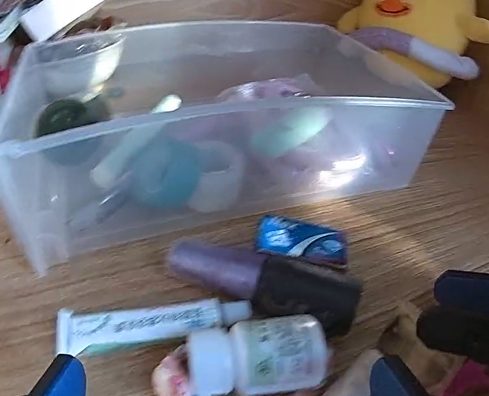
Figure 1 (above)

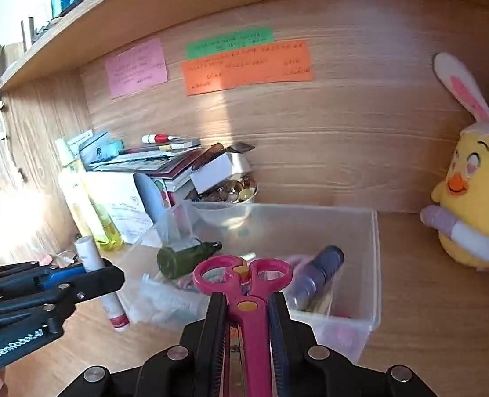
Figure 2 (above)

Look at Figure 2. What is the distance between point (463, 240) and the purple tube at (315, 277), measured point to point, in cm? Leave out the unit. 16.8
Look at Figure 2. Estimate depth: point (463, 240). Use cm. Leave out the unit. 21.1
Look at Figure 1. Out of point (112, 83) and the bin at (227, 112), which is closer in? bin at (227, 112)
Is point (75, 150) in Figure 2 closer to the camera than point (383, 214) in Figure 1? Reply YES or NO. NO
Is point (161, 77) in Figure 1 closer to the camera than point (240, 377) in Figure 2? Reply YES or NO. NO
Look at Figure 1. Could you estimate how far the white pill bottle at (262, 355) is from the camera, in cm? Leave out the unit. 11.7
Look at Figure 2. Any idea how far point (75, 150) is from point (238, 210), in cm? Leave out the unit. 31.9
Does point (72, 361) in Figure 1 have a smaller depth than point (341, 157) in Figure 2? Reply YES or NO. YES
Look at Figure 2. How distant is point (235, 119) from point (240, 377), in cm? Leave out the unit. 40.0
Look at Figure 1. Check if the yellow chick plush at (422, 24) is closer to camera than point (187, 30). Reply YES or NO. NO
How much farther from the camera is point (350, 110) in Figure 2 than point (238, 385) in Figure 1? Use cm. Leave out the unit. 24.5
